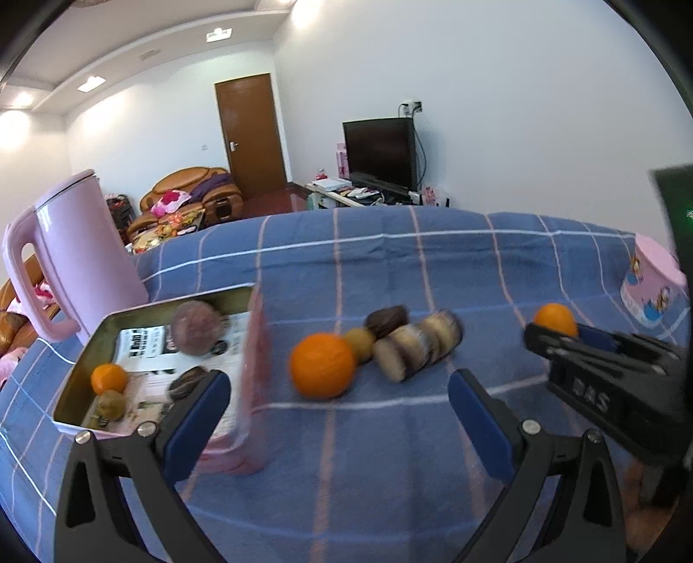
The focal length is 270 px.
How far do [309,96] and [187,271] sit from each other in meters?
3.005

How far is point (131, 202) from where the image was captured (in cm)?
288.7

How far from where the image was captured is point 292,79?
2.546 m

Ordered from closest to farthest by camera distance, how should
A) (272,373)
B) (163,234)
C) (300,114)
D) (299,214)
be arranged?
(272,373) → (299,214) → (163,234) → (300,114)

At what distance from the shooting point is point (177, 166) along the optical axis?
3.042 meters

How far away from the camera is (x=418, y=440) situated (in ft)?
0.470

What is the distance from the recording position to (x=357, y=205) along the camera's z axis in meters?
1.565

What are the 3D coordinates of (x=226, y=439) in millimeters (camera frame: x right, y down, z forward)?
(-56, 71, 110)

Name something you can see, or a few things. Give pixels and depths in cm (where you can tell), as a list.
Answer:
- purple fruit (197, 321): 20.0 cm
- tall pink kettle (72, 251)
- pink tin (254, 390): 15.5 cm
- pink cartoon cup (652, 282)
- small yellow-brown fruit (361, 342): 19.2 cm
- orange (555, 319): 13.0 cm

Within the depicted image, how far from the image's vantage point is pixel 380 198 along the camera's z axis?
4.989 feet

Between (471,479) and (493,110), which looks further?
(493,110)

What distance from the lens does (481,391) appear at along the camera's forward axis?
0.081 meters

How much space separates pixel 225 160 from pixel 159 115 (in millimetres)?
1374

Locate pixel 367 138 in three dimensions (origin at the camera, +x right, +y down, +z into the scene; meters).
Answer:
(0.193, -1.062, 1.549)

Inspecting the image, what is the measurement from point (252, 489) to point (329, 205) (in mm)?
2098

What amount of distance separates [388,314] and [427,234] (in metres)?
0.118

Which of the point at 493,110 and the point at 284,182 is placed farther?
the point at 284,182

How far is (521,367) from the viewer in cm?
17.0
